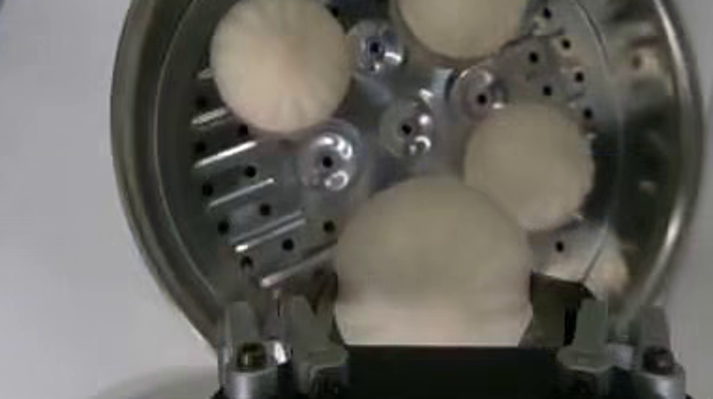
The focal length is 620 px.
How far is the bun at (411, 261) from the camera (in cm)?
23.6
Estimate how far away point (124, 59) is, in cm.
26.8
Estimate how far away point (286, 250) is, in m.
0.340
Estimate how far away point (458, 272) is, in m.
0.225
